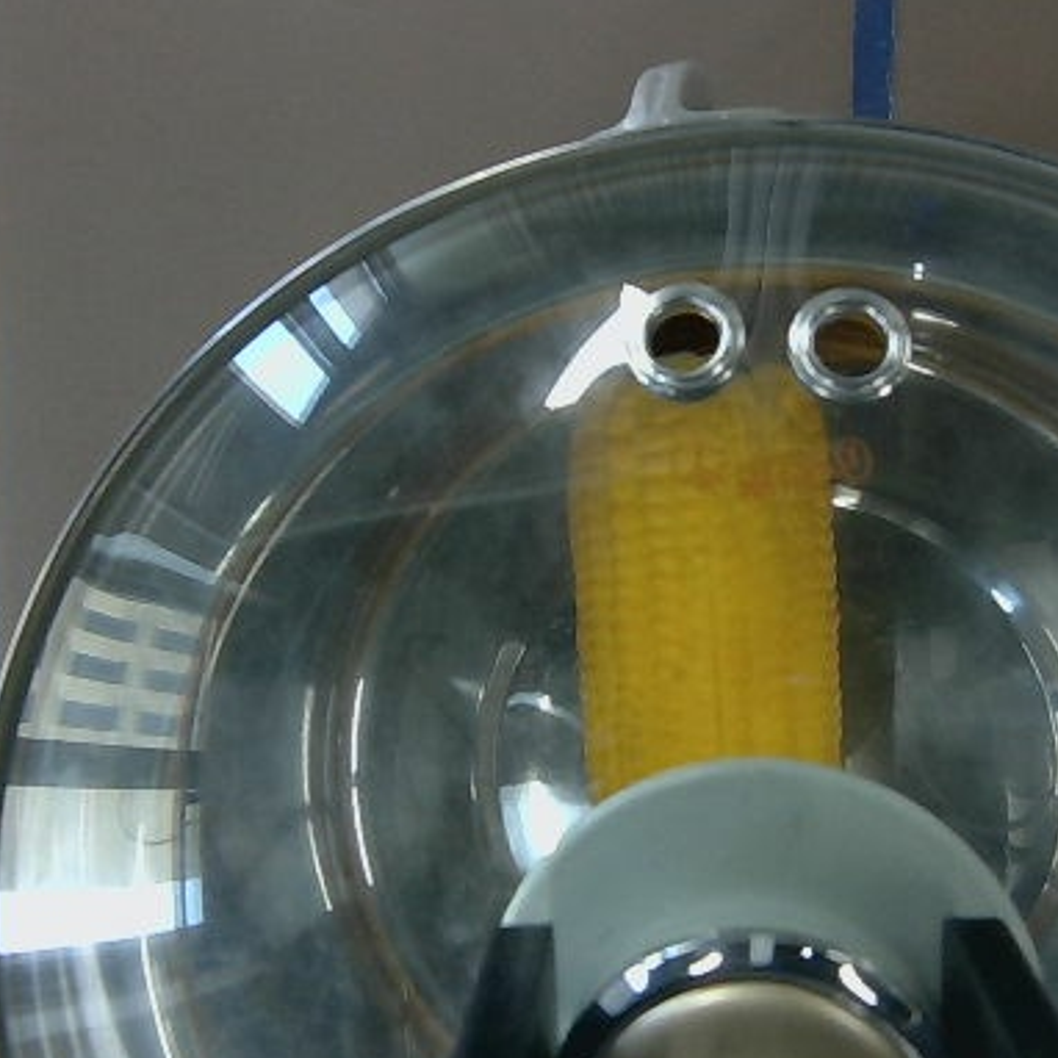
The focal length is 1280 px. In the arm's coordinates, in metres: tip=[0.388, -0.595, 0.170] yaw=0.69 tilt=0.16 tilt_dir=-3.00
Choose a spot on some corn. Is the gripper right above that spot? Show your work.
Corn: pixel (702, 516)
Going straight down, the gripper lands at: (746, 990)
Gap right in the picture ≈ -0.010 m
Gap up in the picture ≈ 0.059 m
Picture right, in the arm's axes = (cos(yaw), sin(yaw)) = (cos(0.69), sin(0.69)) = (0.771, 0.637)
Picture up, in the arm's axes = (-sin(yaw), cos(yaw)) = (-0.637, 0.771)
Move = gap right × picture right + gap up × picture up = -0.010 × (0.771, 0.637) + 0.059 × (-0.637, 0.771) = (-0.045, 0.039) m
New position = tip + move = (0.388, -0.595) + (-0.045, 0.039) = (0.343, -0.556) m
Distance to move = √((-0.045)² + 0.039²) = 0.060 m
Lined up (within 0.02 m)? 0.060 ≥ 0.02, so no
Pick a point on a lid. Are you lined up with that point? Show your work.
Lid: pixel (915, 461)
Going straight down, the gripper lands at: (746, 990)
Gap right in the picture ≈ 0.028 m
Gap up in the picture ≈ 0.068 m
Picture right, in the arm's axes = (cos(yaw), sin(yaw)) = (cos(0.69), sin(0.69)) = (0.771, 0.637)
Picture up, in the arm's axes = (-sin(yaw), cos(yaw)) = (-0.637, 0.771)
Move = gap right × picture right + gap up × picture up = 0.028 × (0.771, 0.637) + 0.068 × (-0.637, 0.771) = (-0.022, 0.070) m
New position = tip + move = (0.388, -0.595) + (-0.022, 0.070) = (0.366, -0.525) m
Distance to move = √((-0.022)² + 0.070²) = 0.073 m
Lined up (within 0.02 m)? 0.073 ≥ 0.02, so no
